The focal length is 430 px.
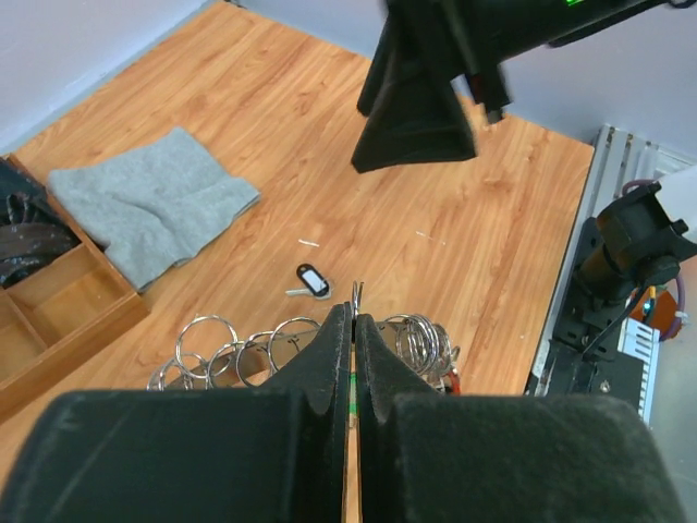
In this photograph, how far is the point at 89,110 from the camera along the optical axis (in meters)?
0.606

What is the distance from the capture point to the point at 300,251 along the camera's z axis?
1.708 ft

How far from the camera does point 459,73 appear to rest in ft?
0.643

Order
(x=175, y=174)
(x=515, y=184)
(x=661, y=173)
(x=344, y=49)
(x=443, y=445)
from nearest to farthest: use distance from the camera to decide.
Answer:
(x=443, y=445), (x=175, y=174), (x=515, y=184), (x=661, y=173), (x=344, y=49)

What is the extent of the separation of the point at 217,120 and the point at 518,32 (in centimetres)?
51.6

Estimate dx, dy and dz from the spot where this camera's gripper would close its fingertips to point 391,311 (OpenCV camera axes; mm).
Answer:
(42, 34, 341)

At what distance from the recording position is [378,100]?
22.7 cm

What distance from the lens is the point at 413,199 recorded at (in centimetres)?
57.6

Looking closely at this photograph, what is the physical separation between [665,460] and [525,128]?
1.587ft

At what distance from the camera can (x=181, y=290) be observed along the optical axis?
1.576 ft

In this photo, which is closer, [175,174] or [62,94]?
[175,174]

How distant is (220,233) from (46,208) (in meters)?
0.176

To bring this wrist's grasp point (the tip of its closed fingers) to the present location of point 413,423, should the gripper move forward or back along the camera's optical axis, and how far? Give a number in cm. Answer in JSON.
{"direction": "back", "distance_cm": 11.6}

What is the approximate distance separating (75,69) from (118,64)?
0.067 metres

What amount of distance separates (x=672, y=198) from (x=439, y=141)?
0.957ft

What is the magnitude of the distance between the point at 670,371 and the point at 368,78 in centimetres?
47.4

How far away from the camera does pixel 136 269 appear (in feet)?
1.507

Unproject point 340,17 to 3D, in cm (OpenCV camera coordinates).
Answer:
(-2.7, -44.3, 75.7)

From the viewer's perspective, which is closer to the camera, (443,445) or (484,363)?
(443,445)

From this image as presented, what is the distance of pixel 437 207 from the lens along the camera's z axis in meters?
0.572

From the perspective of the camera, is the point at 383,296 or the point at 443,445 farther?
the point at 383,296

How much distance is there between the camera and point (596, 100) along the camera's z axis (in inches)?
26.39

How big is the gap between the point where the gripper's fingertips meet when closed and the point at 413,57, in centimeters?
12.8

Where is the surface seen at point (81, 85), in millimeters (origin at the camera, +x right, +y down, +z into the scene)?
(-411, -269, 630)

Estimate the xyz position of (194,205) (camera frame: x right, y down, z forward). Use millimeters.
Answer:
(-196, -73, 518)

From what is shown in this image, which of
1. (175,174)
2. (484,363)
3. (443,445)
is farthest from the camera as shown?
(175,174)

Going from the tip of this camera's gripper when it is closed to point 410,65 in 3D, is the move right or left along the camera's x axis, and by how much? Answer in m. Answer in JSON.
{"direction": "right", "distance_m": 0.027}
